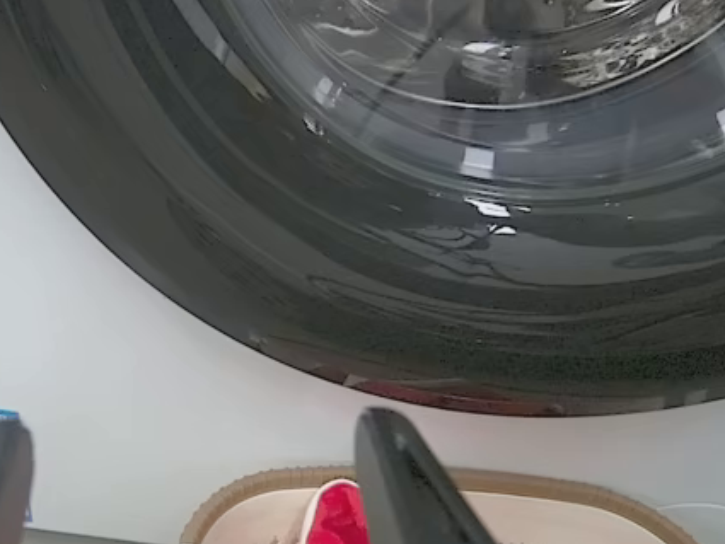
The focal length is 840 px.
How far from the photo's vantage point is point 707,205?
1.307ft

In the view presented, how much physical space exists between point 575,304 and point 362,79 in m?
0.14

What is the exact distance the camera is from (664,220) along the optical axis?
0.40 m

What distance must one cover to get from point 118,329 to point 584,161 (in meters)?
0.26

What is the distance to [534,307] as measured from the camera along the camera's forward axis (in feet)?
1.32

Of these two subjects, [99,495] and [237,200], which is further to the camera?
[99,495]

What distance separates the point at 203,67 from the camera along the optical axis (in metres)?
0.37

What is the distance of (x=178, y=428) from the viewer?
1.621ft

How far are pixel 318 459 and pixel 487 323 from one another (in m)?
0.16

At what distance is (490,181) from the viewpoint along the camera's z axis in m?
0.41

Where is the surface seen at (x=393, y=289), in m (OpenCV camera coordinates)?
(0.014, 0.009, 0.401)

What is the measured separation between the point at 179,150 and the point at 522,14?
0.533ft

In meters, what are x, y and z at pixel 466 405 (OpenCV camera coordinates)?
(0.053, 0.070, 0.440)

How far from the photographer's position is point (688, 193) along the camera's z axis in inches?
15.85

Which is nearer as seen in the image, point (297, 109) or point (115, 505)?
point (297, 109)

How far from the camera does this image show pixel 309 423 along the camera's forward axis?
19.35 inches

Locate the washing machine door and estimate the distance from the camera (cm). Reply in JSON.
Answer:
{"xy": [84, 125], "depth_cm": 36.7}
